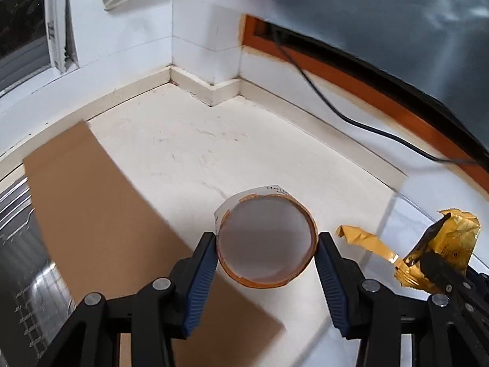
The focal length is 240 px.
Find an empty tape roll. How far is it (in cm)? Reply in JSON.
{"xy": [267, 240], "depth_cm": 10.6}
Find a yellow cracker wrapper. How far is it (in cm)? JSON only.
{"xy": [449, 238], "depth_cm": 12.4}
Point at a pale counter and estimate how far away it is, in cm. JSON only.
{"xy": [193, 155], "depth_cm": 37.6}
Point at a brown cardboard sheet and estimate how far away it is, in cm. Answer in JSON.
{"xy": [107, 210], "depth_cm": 27.8}
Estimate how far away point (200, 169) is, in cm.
35.8
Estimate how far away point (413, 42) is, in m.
0.193
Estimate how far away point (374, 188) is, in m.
0.379
